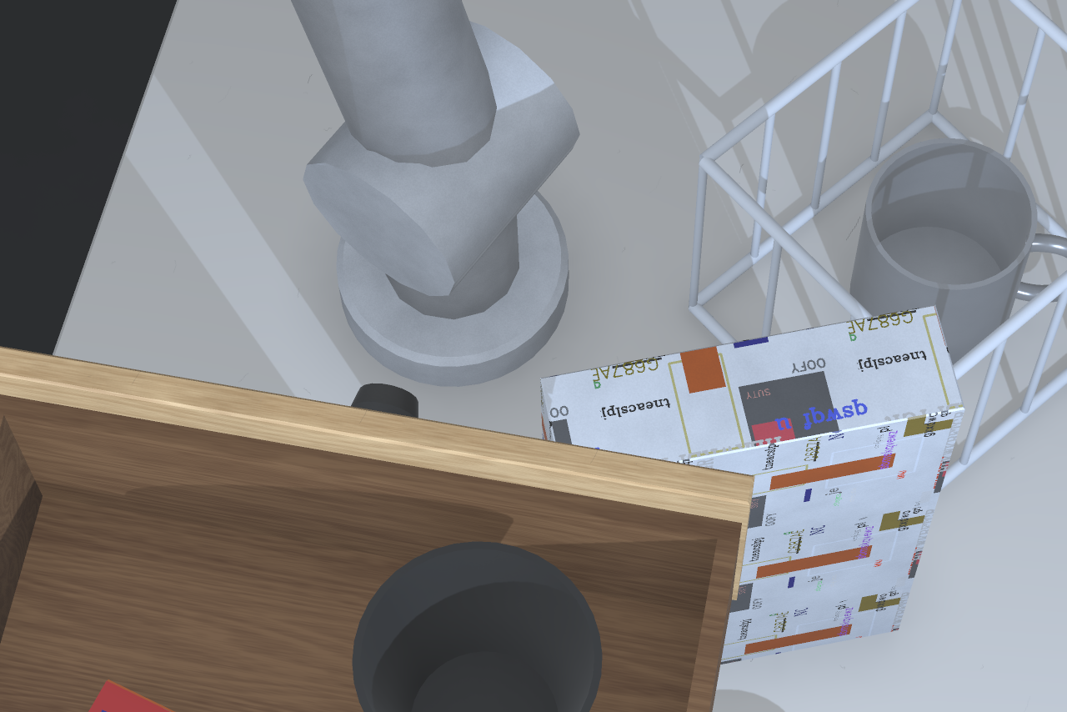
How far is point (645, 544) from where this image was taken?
1.064 meters

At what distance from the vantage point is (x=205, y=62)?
1.661 meters

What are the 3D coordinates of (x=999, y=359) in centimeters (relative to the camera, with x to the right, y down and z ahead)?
(23.4, 0.2, 141.1)

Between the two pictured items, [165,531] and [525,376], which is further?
[525,376]

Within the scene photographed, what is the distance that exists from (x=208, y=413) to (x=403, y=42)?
331mm

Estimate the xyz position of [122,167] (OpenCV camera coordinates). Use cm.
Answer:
(-24.0, -11.0, 163.2)

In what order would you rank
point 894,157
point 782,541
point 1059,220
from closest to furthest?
point 782,541 → point 894,157 → point 1059,220

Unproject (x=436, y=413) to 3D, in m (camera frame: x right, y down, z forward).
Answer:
(-0.054, 0.032, 1.563)

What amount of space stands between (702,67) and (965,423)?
0.269m

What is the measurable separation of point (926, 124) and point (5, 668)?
722mm

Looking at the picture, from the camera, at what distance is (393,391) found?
43.10 inches

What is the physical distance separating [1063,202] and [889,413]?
1.380ft

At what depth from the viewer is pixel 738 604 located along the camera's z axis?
4.642ft

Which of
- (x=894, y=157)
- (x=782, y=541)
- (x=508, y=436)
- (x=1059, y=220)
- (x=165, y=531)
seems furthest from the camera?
(x=1059, y=220)

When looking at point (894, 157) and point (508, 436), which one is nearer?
point (508, 436)

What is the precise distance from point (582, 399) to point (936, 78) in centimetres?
44.7

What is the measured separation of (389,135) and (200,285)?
0.838ft

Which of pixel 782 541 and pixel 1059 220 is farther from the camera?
pixel 1059 220

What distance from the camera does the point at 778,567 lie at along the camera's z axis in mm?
1375

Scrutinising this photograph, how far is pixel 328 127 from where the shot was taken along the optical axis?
5.384 feet

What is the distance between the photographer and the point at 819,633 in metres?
1.482

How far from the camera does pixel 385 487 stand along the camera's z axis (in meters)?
1.063

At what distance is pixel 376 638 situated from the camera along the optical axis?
1.047m
